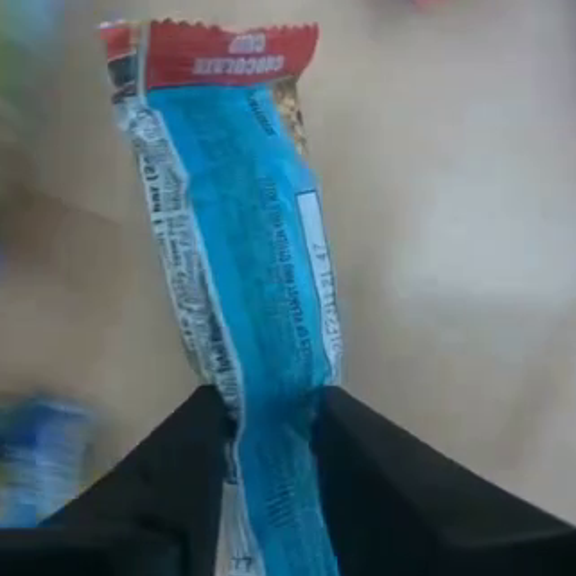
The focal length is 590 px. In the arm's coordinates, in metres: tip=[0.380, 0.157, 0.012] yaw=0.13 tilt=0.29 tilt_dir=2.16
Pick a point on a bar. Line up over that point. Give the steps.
Bar: at (241, 216)
Going straight down, the gripper lands at: (266, 408)
Gap right in the picture ≈ -0.005 m
Gap up in the picture ≈ 0.035 m
Picture right, in the arm's axes = (cos(yaw), sin(yaw)) = (cos(0.13), sin(0.13)) = (0.992, 0.130)
Picture up, in the arm's axes = (-sin(yaw), cos(yaw)) = (-0.130, 0.992)
Move = gap right * picture right + gap up * picture up = -0.005 * (0.992, 0.130) + 0.035 * (-0.130, 0.992) = (-0.010, 0.034) m
New position = tip + move = (0.380, 0.157) + (-0.010, 0.034) = (0.370, 0.191) m
Length of the move = sqrt((-0.010)^2 + 0.034^2) = 0.035 m
Lined up before moving (within 0.02 m)? 0.035 >= 0.02, so no
